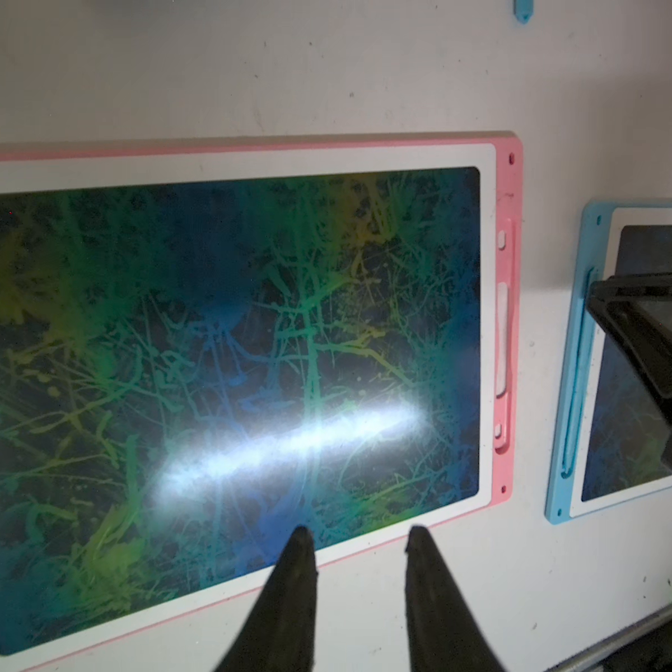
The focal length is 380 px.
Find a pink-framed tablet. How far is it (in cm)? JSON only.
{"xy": [160, 353], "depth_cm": 15.0}
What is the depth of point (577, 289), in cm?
21.1
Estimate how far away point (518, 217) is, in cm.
18.8
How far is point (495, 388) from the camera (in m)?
0.207
